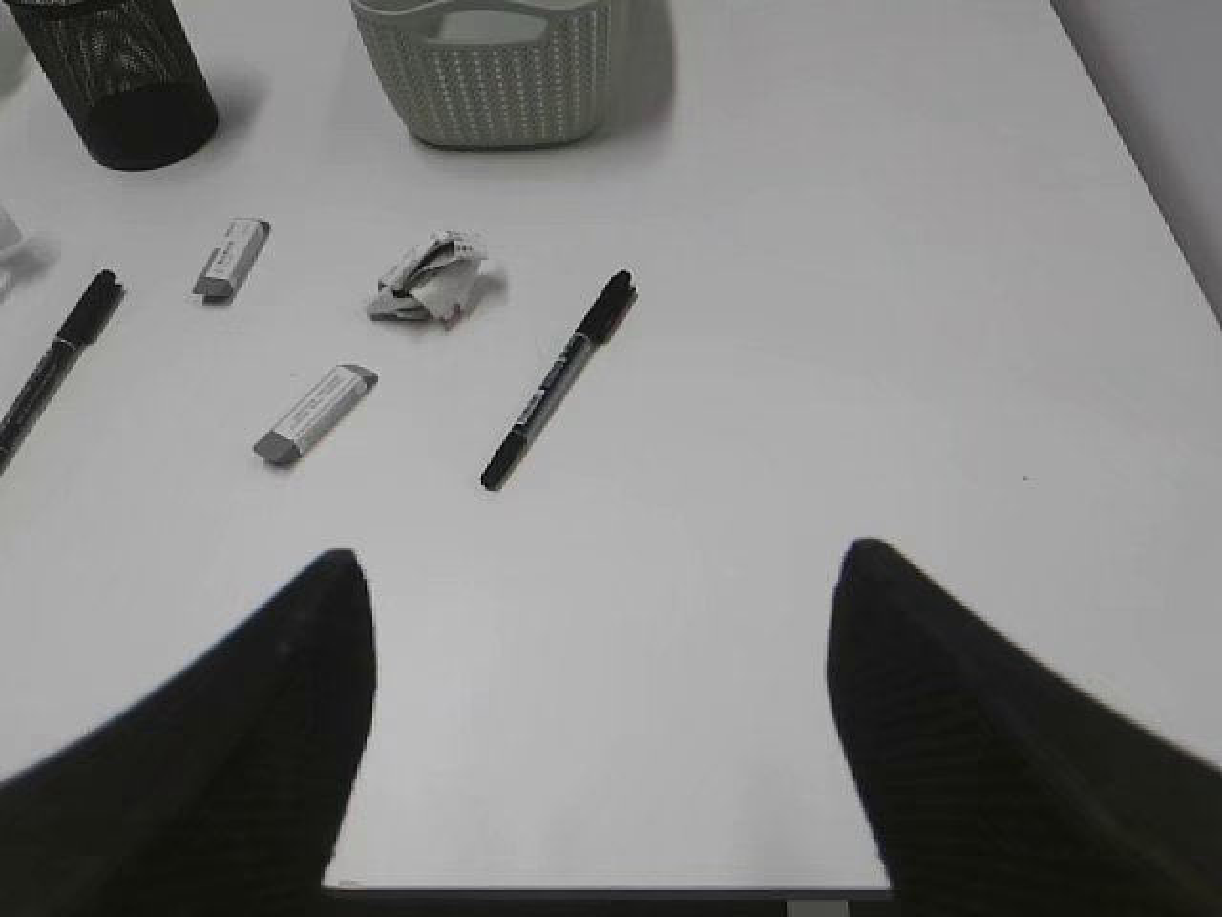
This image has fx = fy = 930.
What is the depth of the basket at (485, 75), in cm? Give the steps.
True size ≈ 13.0 cm
Opposite edges: (377, 74), (615, 74)
Size in the image = 615 − 377 = 238 px
Distance = focal length × true size / size in the image = 930 × 13.0 / 238 = 50.8 cm
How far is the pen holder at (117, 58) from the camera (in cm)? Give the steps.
True size ≈ 7.5 cm
Opposite edges: (59, 96), (184, 34)
Size in the image = √((184 − 59)² + (96 − 34)²) = 140 px
Distance = focal length × true size / size in the image = 930 × 7.5 / 140 = 49.8 cm
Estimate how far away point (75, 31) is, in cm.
48.4
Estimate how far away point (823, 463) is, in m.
0.41
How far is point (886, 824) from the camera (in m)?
0.10
